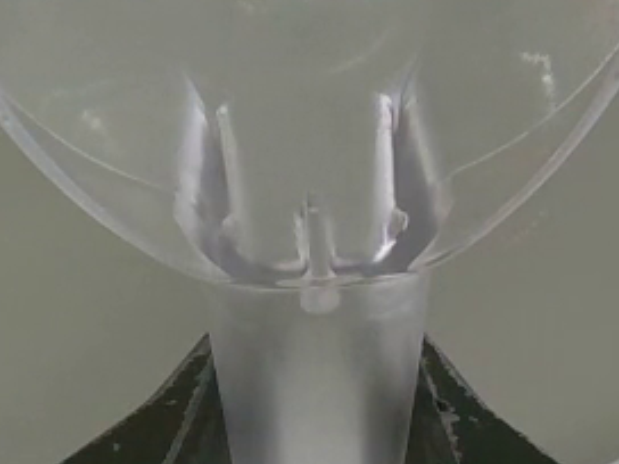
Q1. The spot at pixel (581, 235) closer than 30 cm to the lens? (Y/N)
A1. N

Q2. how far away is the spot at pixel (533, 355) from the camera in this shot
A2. It's 50.7 cm away.

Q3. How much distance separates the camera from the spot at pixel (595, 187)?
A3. Approximately 46.9 cm.

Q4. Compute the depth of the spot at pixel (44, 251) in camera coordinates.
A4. That's 36.2 cm.

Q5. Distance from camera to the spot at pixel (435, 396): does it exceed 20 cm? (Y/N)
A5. N

